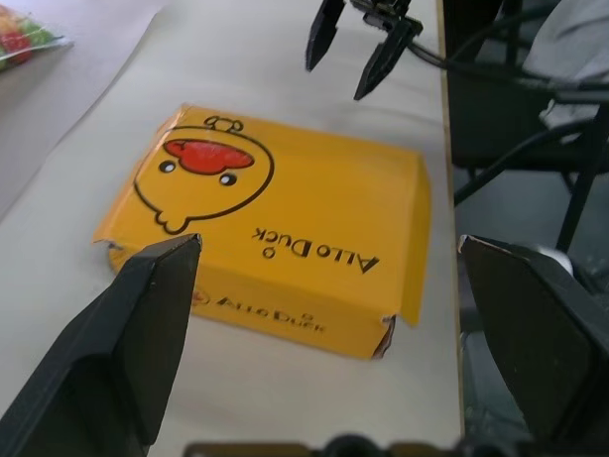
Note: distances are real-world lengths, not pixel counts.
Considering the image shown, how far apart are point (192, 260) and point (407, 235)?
17.6 cm

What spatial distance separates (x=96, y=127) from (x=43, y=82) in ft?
0.32

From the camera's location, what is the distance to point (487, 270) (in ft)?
0.30

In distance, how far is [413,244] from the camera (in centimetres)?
24.7

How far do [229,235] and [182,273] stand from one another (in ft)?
0.51

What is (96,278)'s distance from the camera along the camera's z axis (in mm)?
274

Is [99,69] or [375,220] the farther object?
[99,69]

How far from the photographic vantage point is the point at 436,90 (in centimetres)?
41.6

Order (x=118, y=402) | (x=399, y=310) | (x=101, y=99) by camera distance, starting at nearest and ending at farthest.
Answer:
(x=118, y=402) < (x=399, y=310) < (x=101, y=99)

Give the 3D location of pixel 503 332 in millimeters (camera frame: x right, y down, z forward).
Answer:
(42, 22, 82)

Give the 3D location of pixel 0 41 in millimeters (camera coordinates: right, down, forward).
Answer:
(-308, -191, 388)

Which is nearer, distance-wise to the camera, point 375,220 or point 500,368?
point 500,368

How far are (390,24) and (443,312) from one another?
0.23m

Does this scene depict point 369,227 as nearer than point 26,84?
Yes

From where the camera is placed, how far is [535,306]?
7.2 centimetres

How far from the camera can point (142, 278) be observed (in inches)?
2.79

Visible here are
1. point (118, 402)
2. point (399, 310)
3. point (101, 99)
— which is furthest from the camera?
point (101, 99)

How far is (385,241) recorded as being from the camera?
0.24 metres

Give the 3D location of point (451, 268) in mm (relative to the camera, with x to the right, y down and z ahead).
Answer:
(110, 30, 293)

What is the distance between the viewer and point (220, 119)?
301 mm

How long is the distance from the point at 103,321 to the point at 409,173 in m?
0.24

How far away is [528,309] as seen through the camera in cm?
7.4

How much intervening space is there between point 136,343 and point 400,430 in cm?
20.8
